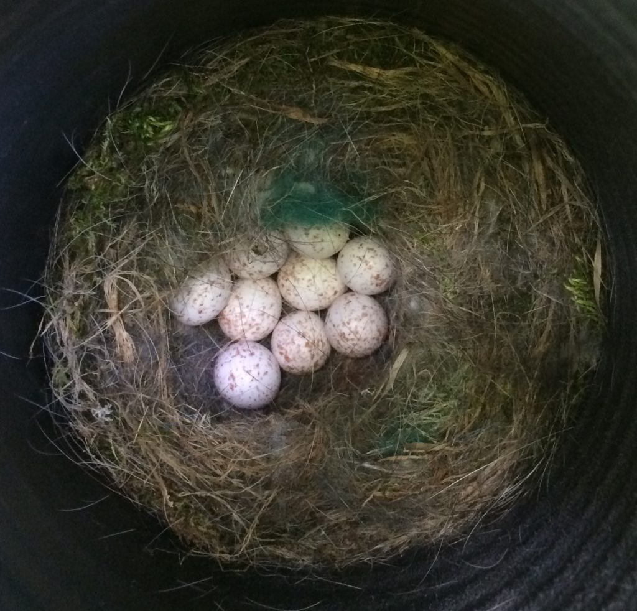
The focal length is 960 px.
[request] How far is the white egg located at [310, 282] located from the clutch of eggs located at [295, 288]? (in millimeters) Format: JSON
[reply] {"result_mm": 3}
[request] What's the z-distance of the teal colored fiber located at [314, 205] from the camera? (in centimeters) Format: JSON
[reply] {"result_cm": 19}
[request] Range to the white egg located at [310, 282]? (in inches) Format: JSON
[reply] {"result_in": 8}
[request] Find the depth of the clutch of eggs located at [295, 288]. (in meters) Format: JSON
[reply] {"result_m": 0.19}
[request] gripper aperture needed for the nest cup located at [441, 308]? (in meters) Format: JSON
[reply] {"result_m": 0.11}
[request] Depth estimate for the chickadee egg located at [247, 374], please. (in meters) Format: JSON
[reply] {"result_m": 0.19}
